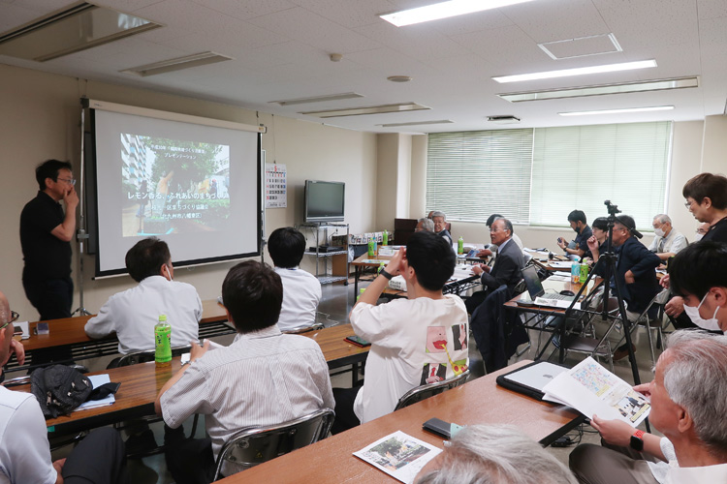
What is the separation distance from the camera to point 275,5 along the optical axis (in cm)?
270

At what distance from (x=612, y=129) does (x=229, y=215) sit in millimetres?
6259

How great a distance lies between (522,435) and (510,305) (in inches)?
124

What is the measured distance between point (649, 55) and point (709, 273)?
2457 millimetres

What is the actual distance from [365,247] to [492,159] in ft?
9.66

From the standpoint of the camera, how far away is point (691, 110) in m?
6.08

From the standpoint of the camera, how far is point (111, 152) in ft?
15.9

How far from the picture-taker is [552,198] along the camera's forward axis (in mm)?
8141

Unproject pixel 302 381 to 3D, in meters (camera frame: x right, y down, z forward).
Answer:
(-0.21, 0.48, 1.58)

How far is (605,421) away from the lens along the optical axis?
151 cm

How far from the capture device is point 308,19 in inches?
115

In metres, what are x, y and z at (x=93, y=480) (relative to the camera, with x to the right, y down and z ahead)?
(-0.84, 0.74, 1.42)

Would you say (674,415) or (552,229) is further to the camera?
(552,229)

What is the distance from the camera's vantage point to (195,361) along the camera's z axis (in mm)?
1521

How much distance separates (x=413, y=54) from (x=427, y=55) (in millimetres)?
120

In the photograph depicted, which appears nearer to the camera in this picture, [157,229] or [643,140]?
[157,229]

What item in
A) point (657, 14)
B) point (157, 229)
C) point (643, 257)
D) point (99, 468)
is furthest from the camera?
point (157, 229)

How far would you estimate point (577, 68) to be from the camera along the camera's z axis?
403cm

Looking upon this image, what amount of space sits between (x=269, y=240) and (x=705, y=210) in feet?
9.01

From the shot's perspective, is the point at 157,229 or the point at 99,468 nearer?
the point at 99,468

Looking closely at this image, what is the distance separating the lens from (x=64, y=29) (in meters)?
3.18

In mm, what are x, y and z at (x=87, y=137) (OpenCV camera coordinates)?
(-2799, -1058, 4637)

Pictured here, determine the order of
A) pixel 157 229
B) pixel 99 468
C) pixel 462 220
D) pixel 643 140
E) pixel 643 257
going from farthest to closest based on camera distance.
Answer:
pixel 462 220 → pixel 643 140 → pixel 157 229 → pixel 643 257 → pixel 99 468
